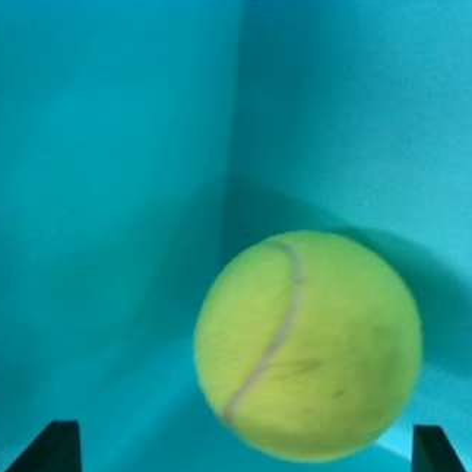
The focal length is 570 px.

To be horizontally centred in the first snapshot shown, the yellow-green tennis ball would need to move left.
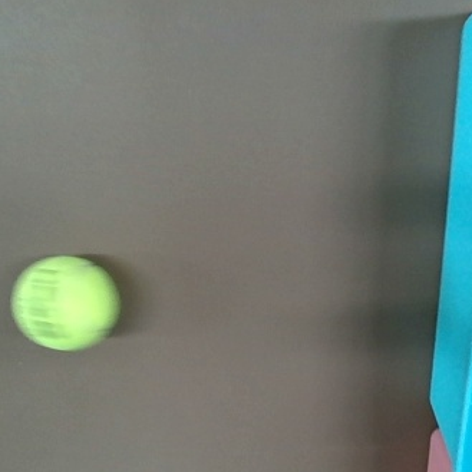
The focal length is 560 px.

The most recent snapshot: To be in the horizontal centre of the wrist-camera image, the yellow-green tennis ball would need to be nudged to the right.
